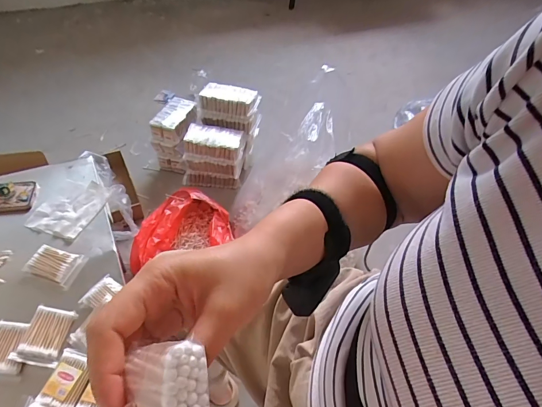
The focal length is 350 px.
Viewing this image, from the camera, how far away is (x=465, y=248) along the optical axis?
207 millimetres

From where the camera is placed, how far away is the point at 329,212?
304 millimetres

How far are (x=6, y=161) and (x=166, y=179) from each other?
0.561 metres

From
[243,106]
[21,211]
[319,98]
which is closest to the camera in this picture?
[21,211]

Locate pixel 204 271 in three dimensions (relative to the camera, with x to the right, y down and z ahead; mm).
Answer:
(-41, 41, 210)

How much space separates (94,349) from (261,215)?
3.010ft

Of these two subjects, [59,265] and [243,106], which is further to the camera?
[243,106]

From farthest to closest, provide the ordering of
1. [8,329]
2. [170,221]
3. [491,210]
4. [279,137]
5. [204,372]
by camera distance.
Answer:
1. [279,137]
2. [170,221]
3. [8,329]
4. [491,210]
5. [204,372]

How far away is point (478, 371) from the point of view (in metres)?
0.186

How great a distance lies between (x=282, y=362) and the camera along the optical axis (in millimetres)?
478

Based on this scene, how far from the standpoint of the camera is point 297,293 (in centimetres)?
32.3

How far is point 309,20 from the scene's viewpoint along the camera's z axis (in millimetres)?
2424

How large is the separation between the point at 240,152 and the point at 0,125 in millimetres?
1155

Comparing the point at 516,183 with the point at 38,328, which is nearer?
the point at 516,183

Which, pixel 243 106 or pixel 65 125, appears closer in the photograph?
pixel 243 106

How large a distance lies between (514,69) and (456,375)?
169 millimetres

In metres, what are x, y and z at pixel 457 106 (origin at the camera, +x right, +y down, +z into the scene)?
(0.129, -0.067, 0.253)

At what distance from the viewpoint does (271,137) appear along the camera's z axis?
151.5 cm

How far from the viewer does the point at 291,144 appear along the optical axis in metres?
1.047

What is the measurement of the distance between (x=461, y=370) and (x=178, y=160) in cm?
129.6

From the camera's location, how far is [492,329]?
0.188 metres

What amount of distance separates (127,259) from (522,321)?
1.134 meters

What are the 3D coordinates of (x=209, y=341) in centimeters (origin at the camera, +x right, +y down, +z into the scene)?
(-3.5, 7.7, 19.6)
